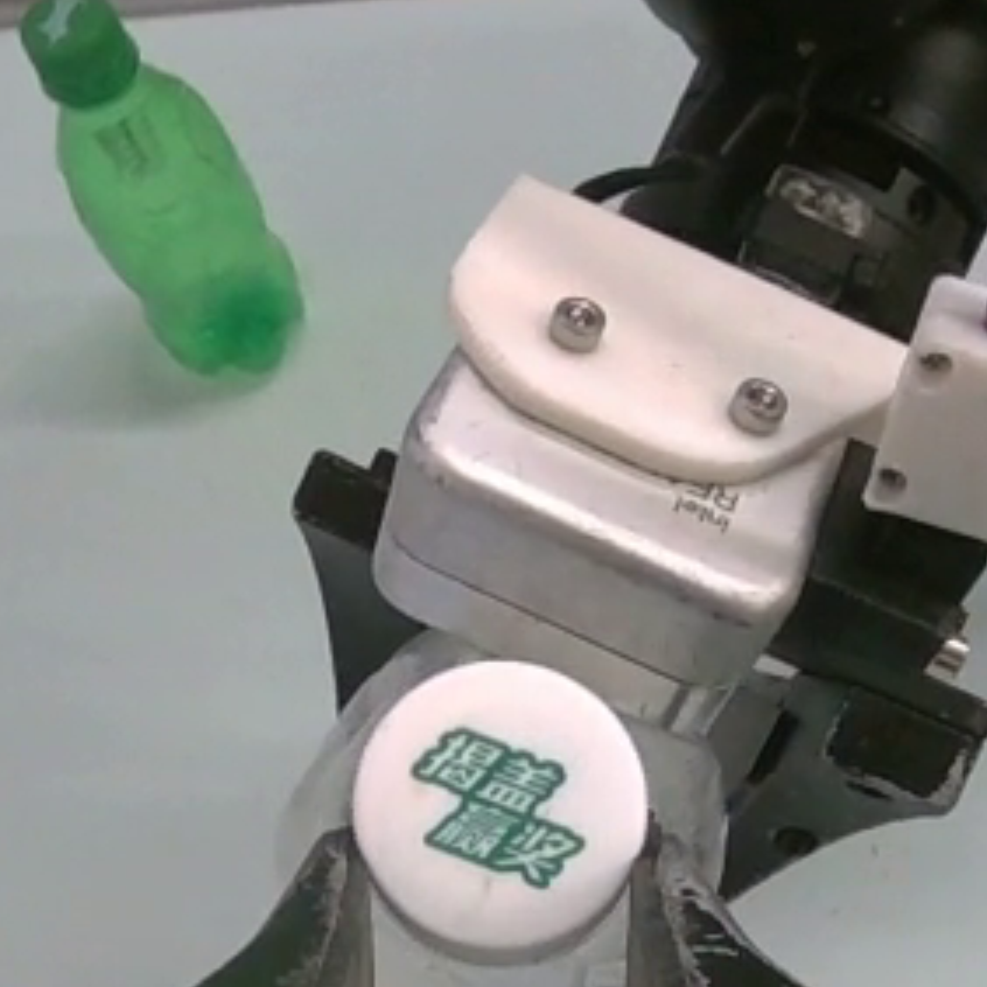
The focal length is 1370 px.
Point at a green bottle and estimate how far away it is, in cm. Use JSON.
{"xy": [148, 162], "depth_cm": 45.2}
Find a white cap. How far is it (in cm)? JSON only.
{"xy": [498, 778], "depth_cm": 13.3}
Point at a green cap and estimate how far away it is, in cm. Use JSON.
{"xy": [78, 43], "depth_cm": 40.9}
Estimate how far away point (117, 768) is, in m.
0.50
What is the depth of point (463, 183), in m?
0.57
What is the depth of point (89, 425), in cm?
55.4
